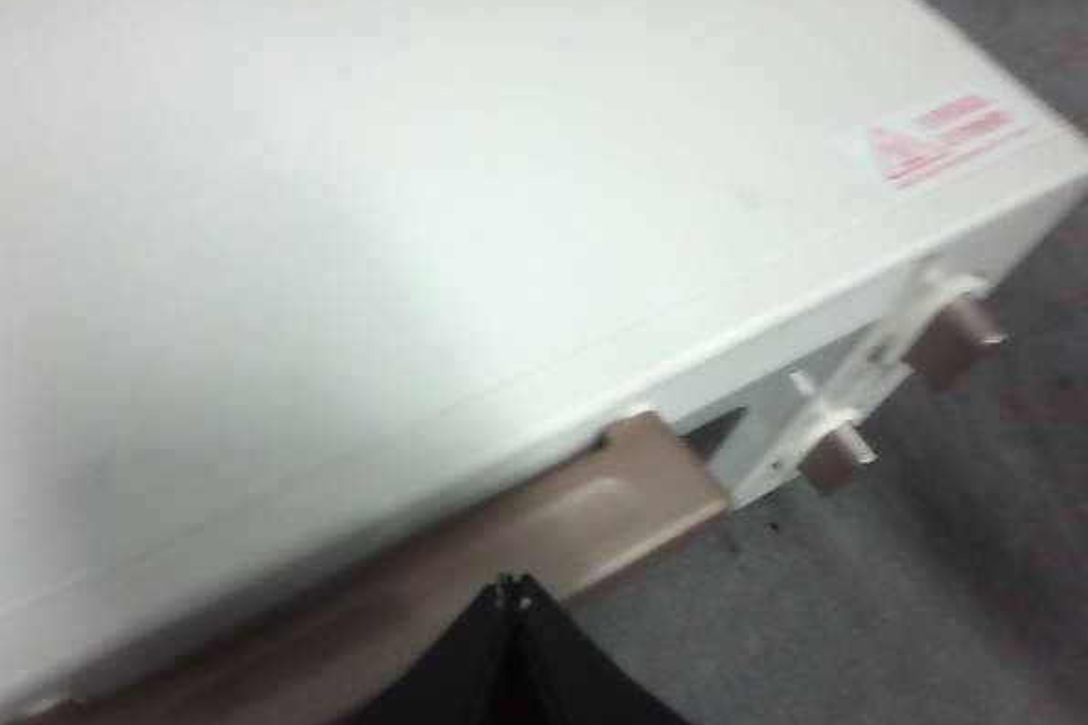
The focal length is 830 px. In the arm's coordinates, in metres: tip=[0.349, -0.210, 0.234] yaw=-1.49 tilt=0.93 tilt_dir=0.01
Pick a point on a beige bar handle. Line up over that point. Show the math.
Beige bar handle: pixel (461, 582)
Spot straight below the gripper: (510, 665)
Error right in the picture ~ -0.009 m
Error up in the picture ~ 0.019 m
Picture right, in the arm's axes = (cos(yaw), sin(yaw)) = (cos(-1.49), sin(-1.49)) = (0.081, -0.997)
Picture up, in the arm's axes = (-sin(yaw), cos(yaw)) = (0.997, 0.081)
Move = error right * picture right + error up * picture up = -0.009 * (0.081, -0.997) + 0.019 * (0.997, 0.081) = (0.018, 0.011) m
Target = tip + move = (0.349, -0.210) + (0.018, 0.011) = (0.367, -0.199) m
Distance to move = sqrt(0.018**2 + 0.011**2) = 0.021 m
Lined up before moving (within 0.02 m)? 0.021 >= 0.02, so no
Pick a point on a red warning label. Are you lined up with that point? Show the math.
Red warning label: pixel (936, 137)
Spot straight below the gripper: (510, 665)
Error right in the picture ~ 0.104 m
Error up in the picture ~ 0.131 m
Picture right, in the arm's axes = (cos(yaw), sin(yaw)) = (cos(-1.49), sin(-1.49)) = (0.081, -0.997)
Picture up, in the arm's axes = (-sin(yaw), cos(yaw)) = (0.997, 0.081)
Move = error right * picture right + error up * picture up = 0.104 * (0.081, -0.997) + 0.131 * (0.997, 0.081) = (0.139, -0.093) m
Target = tip + move = (0.349, -0.210) + (0.139, -0.093) = (0.488, -0.303) m
Distance to move = sqrt(0.139**2 + (-0.093)**2) = 0.167 m
Lined up (within 0.02 m)? 0.167 >= 0.02, so no
